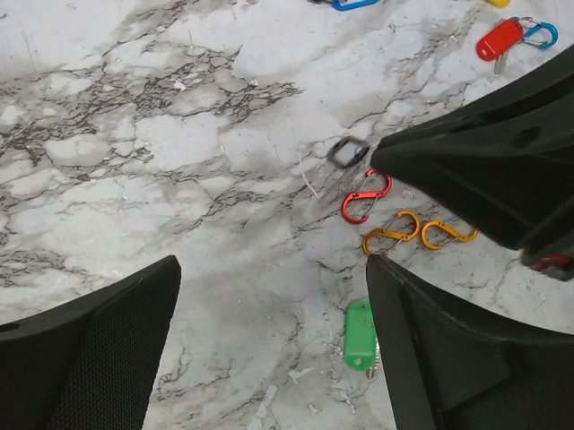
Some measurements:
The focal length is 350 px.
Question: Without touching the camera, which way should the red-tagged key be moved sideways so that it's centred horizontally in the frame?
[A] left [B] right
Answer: A

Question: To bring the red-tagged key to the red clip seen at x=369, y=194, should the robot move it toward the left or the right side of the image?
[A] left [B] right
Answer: A

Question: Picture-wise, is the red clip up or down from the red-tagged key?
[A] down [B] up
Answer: A

